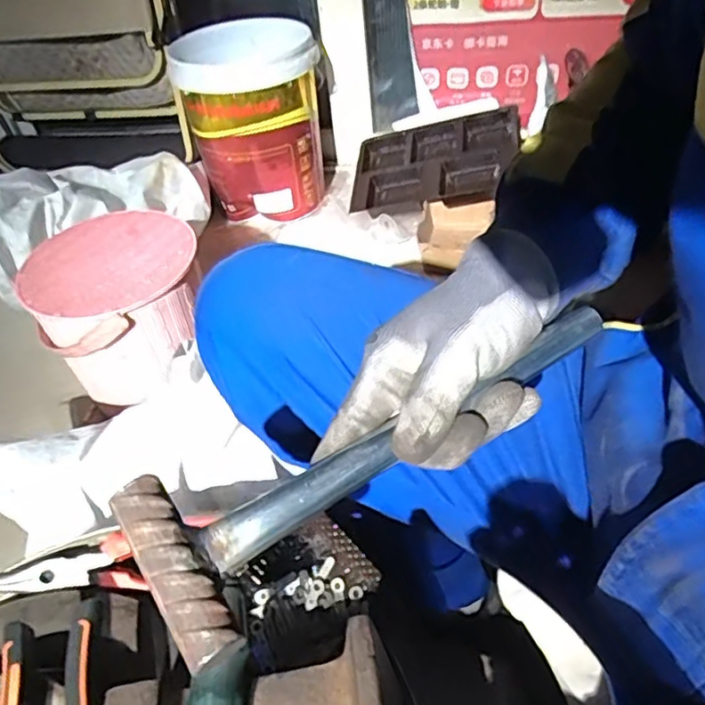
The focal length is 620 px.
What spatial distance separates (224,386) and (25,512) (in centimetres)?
39.1

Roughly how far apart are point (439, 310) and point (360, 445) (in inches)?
3.07

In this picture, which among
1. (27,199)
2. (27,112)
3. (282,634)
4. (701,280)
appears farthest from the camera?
(27,112)

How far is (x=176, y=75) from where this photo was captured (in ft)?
3.59

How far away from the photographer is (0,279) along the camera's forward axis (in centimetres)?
104.4

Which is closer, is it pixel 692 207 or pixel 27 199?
pixel 692 207

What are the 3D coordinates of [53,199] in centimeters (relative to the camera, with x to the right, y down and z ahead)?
(-51.0, -26.1, 105.7)

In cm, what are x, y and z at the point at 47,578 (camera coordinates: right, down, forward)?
(-21.8, 16.1, 44.2)

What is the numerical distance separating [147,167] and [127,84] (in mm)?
253

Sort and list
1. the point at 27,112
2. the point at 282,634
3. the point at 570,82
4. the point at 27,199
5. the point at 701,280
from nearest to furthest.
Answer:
the point at 701,280, the point at 282,634, the point at 27,199, the point at 570,82, the point at 27,112

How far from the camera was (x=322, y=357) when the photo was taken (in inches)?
16.97

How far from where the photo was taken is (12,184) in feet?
3.26

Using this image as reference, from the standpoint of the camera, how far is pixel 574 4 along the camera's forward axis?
104.9cm

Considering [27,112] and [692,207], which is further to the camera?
[27,112]

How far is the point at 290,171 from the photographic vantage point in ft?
4.05

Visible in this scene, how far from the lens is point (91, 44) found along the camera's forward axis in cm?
123.9

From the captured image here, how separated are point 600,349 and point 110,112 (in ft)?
4.50

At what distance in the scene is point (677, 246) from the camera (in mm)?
246

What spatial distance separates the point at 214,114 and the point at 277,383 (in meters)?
0.86

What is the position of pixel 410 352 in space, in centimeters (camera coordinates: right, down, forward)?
(2.9, 0.0, 30.7)

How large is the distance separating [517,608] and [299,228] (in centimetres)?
97.4

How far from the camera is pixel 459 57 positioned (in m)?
1.17

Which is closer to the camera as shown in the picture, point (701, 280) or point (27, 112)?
point (701, 280)
